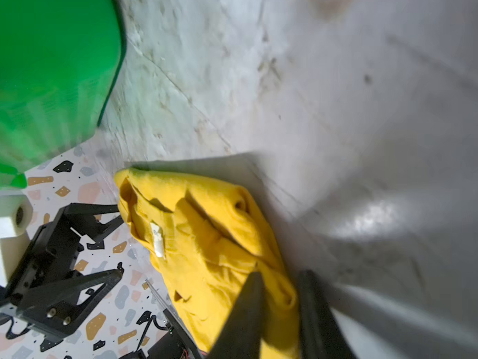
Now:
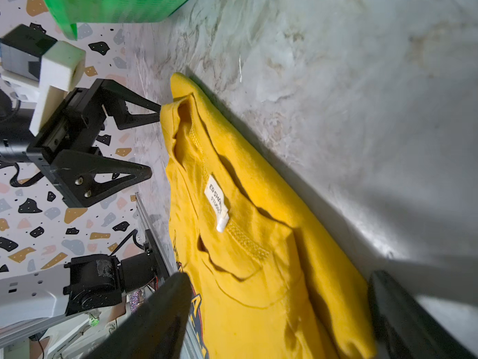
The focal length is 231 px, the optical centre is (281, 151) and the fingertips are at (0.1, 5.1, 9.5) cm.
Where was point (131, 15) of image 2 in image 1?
[73, 139]
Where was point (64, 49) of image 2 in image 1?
[4, 201]
